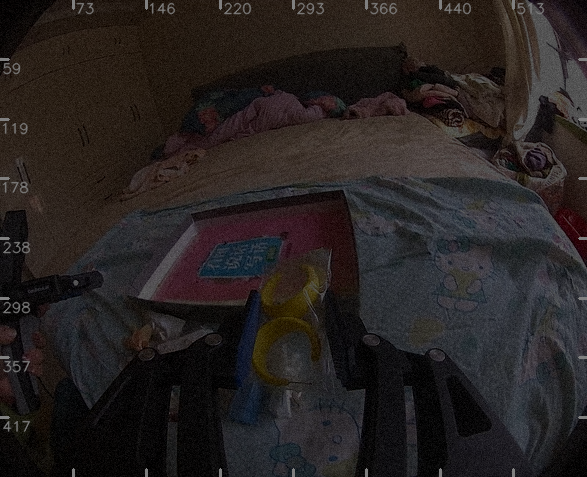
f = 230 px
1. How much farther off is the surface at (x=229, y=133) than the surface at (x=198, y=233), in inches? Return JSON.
{"result_in": 37.9}
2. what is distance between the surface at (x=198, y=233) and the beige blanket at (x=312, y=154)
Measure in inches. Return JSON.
{"result_in": 17.5}
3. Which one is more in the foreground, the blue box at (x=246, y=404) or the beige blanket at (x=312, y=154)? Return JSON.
{"result": "blue box"}
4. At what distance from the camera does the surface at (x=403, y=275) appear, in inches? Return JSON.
{"result_in": 8.9}
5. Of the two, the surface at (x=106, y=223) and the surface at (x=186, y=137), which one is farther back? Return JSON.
{"result": "surface at (x=186, y=137)"}
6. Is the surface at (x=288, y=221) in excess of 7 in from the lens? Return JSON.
{"result": true}
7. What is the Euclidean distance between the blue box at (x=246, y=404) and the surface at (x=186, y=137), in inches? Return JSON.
{"result_in": 61.8}
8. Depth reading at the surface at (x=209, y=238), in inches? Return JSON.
{"result_in": 15.3}
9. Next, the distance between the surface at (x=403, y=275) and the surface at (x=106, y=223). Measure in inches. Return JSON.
{"result_in": 40.7}
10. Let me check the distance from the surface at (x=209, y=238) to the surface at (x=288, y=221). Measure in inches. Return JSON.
{"result_in": 5.8}
